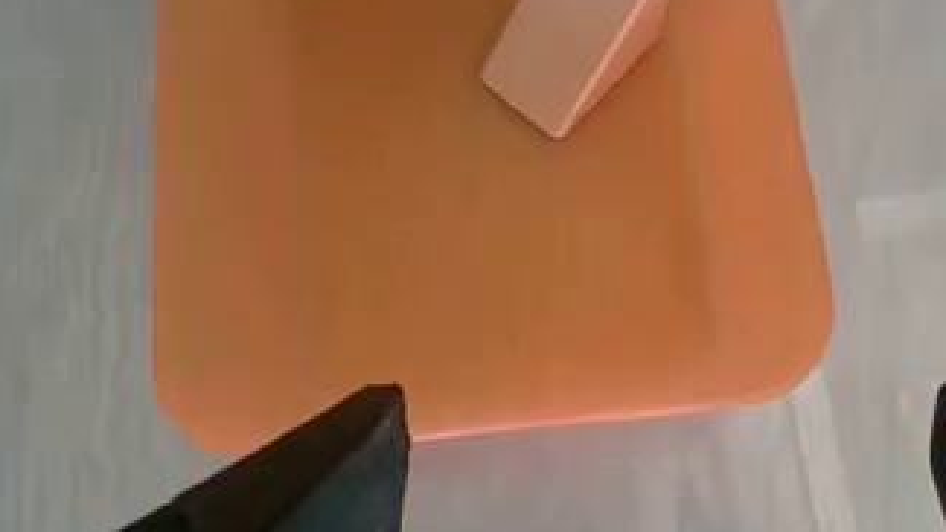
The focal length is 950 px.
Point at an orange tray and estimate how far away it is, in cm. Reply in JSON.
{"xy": [580, 277], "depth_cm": 24.6}
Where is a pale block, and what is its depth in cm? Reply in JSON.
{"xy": [580, 33], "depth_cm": 23.7}
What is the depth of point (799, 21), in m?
0.266
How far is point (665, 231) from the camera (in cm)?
25.0
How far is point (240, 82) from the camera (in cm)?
23.5
